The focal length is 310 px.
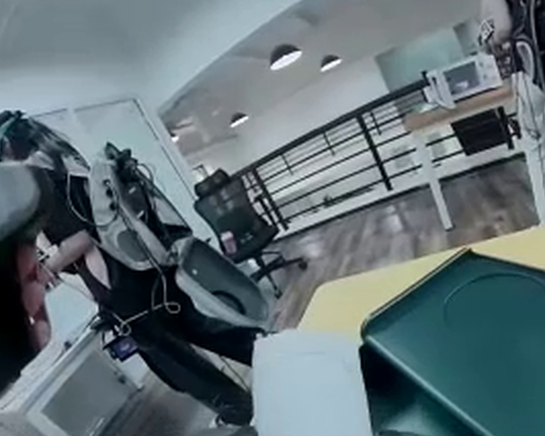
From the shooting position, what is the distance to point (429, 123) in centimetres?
167.6

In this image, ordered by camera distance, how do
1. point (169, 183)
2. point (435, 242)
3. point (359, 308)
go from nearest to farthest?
point (359, 308)
point (435, 242)
point (169, 183)

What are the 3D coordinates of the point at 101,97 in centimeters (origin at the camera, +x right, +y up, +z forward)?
(-173.4, 125.7, 302.0)

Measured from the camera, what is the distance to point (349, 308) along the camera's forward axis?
43.0 centimetres

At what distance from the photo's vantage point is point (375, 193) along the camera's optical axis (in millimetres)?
3147

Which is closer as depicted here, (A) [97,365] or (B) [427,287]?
(B) [427,287]

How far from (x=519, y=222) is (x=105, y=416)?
3114mm

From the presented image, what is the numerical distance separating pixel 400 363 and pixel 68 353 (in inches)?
53.43

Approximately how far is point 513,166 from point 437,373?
2.84m

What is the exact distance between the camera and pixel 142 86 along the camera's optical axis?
3529 mm

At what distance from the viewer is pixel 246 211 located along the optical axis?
2.70 m

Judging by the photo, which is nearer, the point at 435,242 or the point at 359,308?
the point at 359,308

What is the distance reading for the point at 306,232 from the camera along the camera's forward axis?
11.053 ft

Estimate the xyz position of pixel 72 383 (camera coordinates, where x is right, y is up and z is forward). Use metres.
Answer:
(-1.459, -1.093, 1.845)

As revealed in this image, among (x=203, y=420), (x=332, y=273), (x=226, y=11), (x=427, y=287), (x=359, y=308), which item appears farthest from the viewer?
(x=226, y=11)

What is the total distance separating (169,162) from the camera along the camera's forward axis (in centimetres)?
359.9

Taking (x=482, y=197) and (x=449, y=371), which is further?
(x=482, y=197)

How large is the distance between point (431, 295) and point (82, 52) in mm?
3887

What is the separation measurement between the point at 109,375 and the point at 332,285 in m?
2.33

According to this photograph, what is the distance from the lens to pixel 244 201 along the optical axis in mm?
2736

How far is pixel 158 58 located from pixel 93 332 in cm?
316.2

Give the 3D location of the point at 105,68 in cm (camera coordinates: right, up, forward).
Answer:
(-179.1, 163.1, 314.7)

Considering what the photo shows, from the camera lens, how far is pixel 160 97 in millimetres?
3528
